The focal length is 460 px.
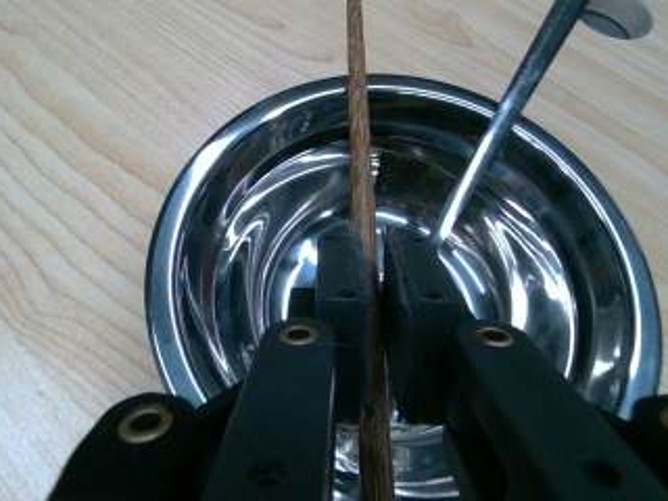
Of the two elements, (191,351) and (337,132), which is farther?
(337,132)

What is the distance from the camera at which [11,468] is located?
13.7 centimetres

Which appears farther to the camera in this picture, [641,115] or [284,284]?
[641,115]

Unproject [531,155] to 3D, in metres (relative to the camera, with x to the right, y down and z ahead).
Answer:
(0.064, -0.031, 0.147)

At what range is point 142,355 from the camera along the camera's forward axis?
0.155m

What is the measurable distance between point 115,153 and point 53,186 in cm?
2.8

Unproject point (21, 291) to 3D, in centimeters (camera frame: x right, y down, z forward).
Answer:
(-11.1, 1.5, 16.1)

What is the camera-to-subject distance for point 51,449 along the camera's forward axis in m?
0.140

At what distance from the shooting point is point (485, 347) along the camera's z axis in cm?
6.9

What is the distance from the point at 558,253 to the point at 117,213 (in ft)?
0.527

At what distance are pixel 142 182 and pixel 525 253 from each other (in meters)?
0.149

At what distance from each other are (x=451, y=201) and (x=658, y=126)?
151 mm

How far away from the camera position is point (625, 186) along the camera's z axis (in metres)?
0.207

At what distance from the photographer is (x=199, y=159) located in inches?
5.13

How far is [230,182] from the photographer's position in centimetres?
13.6

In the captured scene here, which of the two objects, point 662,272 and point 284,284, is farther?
point 662,272

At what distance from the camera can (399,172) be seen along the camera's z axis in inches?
6.56

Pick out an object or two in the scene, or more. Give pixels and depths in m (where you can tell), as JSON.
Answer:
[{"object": "steel bowl", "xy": [207, 259], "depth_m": 0.129}, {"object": "wooden stick", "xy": [358, 126]}]
